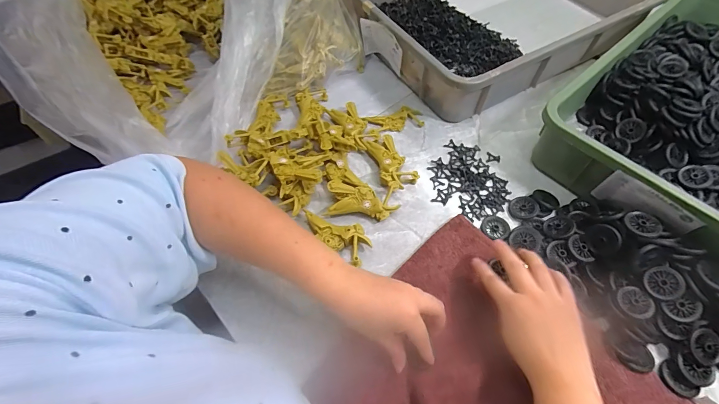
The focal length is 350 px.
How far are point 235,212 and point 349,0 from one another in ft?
1.695

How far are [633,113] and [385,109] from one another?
1.258 ft

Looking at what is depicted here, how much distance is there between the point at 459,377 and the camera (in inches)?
14.27

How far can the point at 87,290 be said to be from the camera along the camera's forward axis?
0.759 feet

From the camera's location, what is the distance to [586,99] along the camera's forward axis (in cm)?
60.1

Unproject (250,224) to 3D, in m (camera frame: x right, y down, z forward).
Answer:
(-0.106, 0.022, 0.346)

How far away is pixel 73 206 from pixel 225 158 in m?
0.252

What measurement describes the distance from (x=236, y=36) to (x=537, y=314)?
567 mm

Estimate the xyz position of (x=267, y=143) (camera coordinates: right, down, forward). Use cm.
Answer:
(-13.6, -8.7, 52.7)

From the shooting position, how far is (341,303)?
346mm

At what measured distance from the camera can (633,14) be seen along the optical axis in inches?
24.89

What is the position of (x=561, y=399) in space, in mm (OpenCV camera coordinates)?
(172, 168, 301)

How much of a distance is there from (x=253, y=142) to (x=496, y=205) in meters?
0.373

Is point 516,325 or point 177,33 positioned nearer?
point 516,325

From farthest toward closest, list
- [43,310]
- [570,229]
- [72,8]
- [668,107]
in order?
[72,8] > [668,107] > [570,229] > [43,310]

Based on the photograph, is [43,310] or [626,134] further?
[626,134]

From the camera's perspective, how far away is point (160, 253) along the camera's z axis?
0.309 meters

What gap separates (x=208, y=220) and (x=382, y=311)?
0.194 metres

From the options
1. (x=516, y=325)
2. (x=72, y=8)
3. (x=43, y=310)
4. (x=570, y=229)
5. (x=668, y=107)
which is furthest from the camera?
(x=72, y=8)

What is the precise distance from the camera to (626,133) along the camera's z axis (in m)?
0.539

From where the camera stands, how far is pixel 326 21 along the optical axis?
0.638 meters

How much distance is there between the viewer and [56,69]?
0.535 meters

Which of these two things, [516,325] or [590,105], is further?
[590,105]
